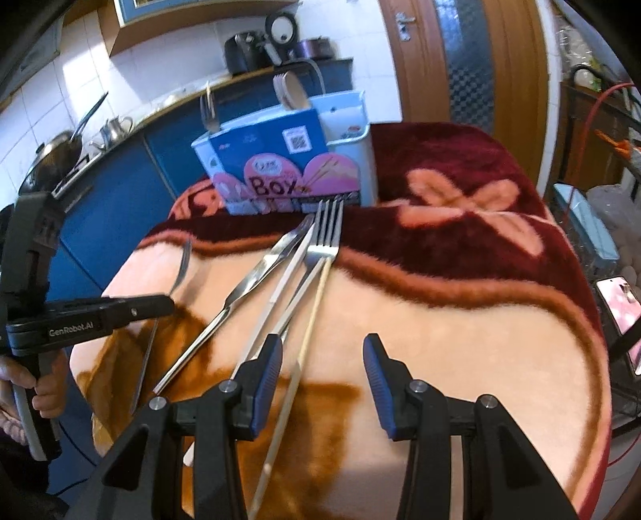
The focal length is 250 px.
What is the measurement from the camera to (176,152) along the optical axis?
0.607 meters

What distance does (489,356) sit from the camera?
0.373ft

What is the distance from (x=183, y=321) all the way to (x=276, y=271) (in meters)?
0.096

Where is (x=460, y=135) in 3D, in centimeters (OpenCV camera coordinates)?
(24.1, -24.5, 32.1)

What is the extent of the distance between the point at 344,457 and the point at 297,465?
0.026 m

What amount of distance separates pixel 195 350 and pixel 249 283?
0.070m

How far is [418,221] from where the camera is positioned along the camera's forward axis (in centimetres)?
20.0

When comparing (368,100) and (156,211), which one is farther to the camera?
(368,100)

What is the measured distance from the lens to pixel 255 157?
8.15 inches

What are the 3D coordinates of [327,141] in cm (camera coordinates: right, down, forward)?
(0.5, -11.6, 18.7)

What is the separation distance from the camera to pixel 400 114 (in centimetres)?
118.3

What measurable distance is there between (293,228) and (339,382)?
155mm

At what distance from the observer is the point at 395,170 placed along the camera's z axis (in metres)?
0.276

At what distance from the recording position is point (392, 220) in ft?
0.685

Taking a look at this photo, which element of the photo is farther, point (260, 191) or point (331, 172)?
point (260, 191)

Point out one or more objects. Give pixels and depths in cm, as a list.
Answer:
- wooden spoon (294, 93): 19.3 cm

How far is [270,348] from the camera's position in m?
0.106

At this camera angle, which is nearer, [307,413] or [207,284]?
[307,413]
